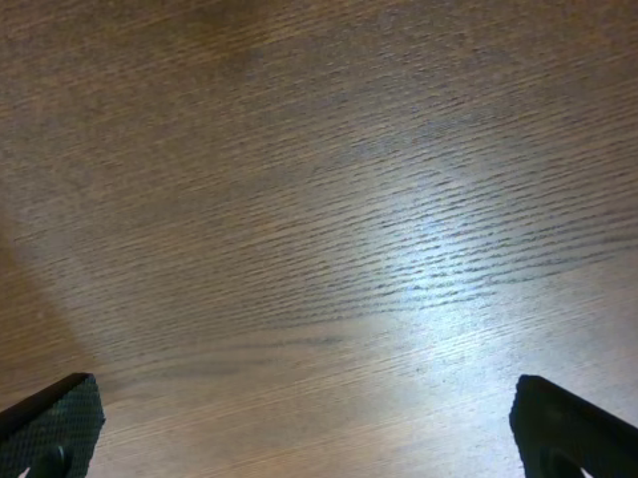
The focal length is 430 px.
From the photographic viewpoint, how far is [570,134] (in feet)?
0.56

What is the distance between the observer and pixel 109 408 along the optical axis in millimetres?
206

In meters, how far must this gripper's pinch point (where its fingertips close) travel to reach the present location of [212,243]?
0.09

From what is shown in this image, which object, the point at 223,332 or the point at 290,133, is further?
the point at 223,332

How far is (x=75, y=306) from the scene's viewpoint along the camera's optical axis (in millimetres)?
174

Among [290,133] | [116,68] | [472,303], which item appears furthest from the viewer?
[472,303]

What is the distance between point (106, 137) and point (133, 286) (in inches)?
2.45

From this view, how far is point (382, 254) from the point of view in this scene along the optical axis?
18.6 centimetres

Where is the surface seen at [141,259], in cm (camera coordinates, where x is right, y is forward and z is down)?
(-7.1, 16.8, 0.8)

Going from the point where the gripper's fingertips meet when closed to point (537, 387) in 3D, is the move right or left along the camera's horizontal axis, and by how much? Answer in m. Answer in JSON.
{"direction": "right", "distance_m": 0.048}

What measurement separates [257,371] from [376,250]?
8.4 cm

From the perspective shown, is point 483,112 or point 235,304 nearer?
point 483,112

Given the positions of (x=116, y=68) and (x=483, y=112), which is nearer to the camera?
(x=116, y=68)

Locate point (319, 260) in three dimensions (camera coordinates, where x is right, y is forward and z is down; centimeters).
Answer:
(0.0, 18.3, 0.9)

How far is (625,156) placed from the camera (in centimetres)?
18.1

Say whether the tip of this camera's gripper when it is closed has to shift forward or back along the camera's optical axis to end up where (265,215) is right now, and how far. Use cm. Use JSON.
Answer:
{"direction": "forward", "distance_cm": 7.3}

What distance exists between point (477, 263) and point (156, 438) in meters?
0.18

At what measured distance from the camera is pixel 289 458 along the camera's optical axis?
0.813 feet

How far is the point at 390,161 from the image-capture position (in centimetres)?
16.5

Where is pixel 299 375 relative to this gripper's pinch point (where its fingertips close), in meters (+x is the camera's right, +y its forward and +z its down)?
(-0.006, 0.120, 0.033)

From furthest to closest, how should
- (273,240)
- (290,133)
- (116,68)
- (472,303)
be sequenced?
(472,303) → (273,240) → (290,133) → (116,68)

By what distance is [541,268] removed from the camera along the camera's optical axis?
0.20 m

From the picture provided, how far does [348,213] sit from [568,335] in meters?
0.15

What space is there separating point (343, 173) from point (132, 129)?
0.251 feet

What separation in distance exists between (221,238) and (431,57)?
0.10 m

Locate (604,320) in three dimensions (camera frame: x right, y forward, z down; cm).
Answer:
(15.0, 23.1, 4.3)

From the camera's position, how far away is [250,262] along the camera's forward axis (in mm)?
177
